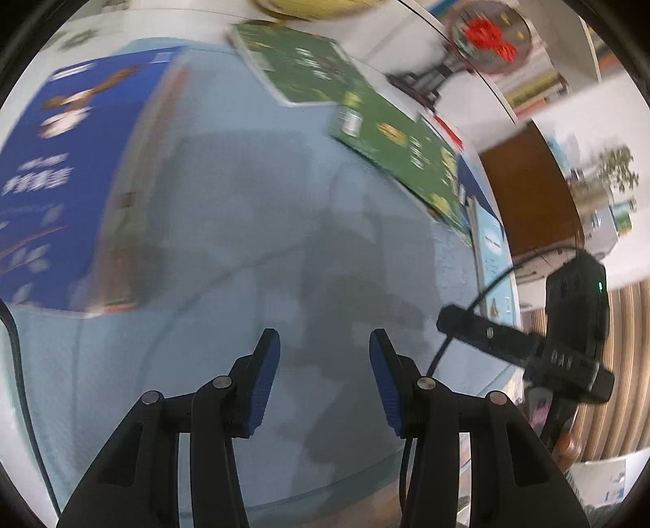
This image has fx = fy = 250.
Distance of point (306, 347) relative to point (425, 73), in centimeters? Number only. 55.6
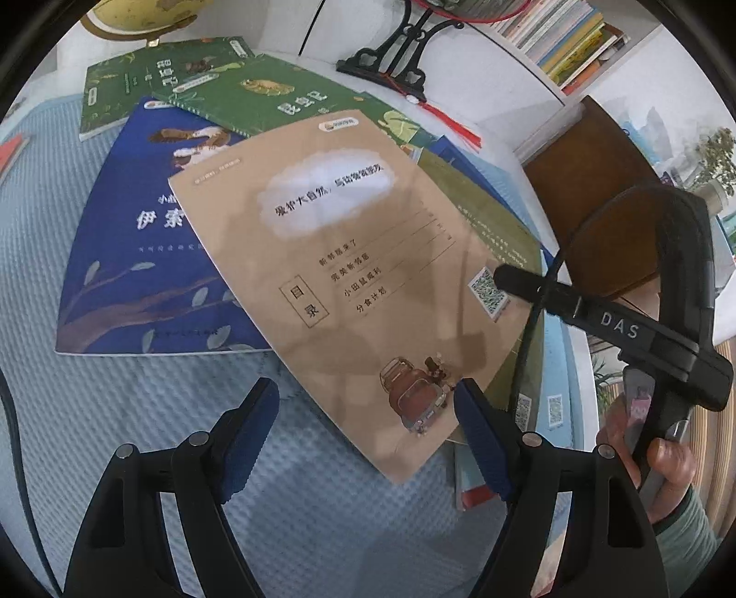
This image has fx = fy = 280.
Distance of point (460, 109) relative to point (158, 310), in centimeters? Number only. 52.0
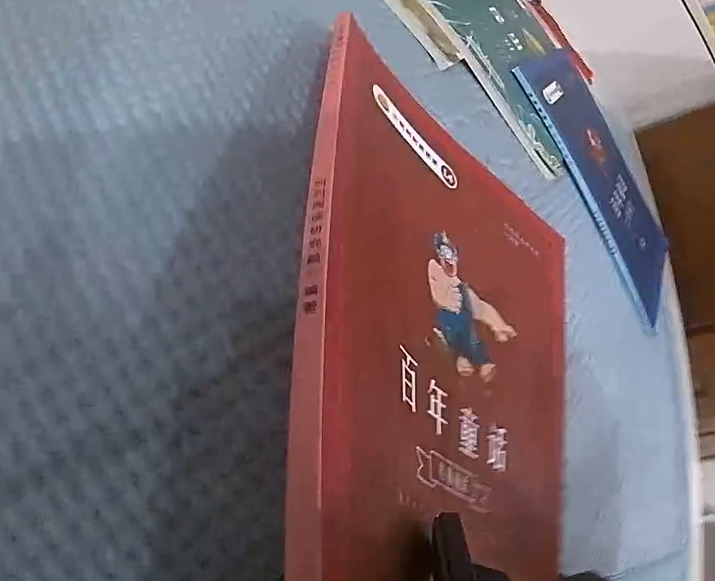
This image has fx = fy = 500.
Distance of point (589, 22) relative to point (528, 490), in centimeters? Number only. 62.8
